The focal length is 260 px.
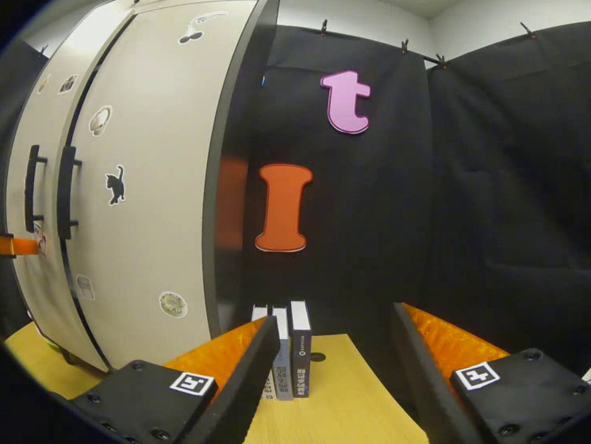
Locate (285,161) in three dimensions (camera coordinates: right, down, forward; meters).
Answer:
(-0.034, -0.222, 0.806)

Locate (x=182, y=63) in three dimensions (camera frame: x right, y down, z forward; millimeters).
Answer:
(-190, -274, 295)

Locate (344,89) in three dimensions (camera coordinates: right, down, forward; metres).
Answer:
(0.171, -0.561, 0.815)

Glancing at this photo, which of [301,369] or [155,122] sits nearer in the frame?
[155,122]

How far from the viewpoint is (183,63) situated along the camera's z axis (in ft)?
0.97

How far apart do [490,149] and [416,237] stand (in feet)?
1.53

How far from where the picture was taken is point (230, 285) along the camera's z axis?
0.48 meters

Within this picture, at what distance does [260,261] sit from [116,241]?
54.0 centimetres

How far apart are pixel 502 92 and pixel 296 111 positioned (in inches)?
30.79

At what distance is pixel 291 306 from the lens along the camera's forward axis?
585 mm

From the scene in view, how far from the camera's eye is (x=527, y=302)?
0.49 meters

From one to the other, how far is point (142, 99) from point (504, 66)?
114.2 centimetres

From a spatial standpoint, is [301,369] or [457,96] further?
[457,96]

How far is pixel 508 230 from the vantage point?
0.59m

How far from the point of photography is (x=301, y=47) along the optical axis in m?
0.78

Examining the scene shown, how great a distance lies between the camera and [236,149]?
451mm

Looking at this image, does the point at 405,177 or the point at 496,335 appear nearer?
the point at 496,335

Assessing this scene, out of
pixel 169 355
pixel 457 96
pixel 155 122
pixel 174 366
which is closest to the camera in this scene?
pixel 174 366

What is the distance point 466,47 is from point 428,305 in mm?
1596

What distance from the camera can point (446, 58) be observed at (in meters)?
0.85

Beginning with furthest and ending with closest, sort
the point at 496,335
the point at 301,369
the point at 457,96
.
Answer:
the point at 457,96
the point at 496,335
the point at 301,369

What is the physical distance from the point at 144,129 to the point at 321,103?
68.0 centimetres

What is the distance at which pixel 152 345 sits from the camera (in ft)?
1.11
